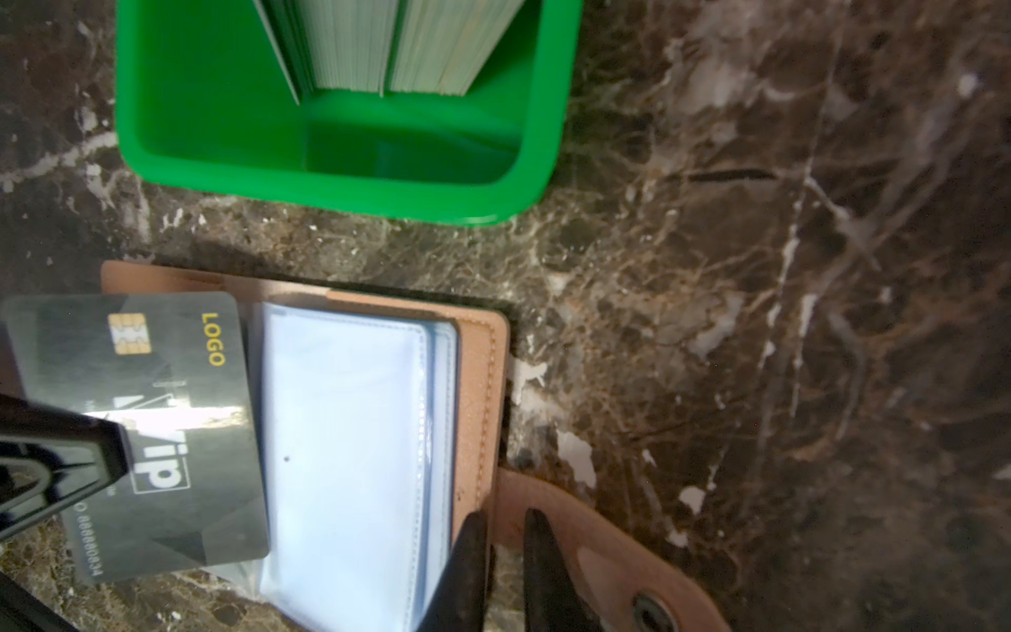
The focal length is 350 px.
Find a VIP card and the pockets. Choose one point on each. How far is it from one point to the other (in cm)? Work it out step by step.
VIP card: at (164, 383), depth ≈ 10.4 cm
Pockets: at (345, 437), depth ≈ 10.4 cm
Offset in the image plane ≈ 5.6 cm
Depth offset = 10.4 - 10.4 = 0.0 cm
Distance = sqrt(offset in the image plane^2 + depth offset^2) = sqrt(5.6^2 + 0.0^2) = 5.6 cm
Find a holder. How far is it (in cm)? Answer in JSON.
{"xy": [481, 356], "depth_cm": 9.3}
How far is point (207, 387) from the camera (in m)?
0.11
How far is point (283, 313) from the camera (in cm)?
10.8
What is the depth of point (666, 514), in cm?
8.8
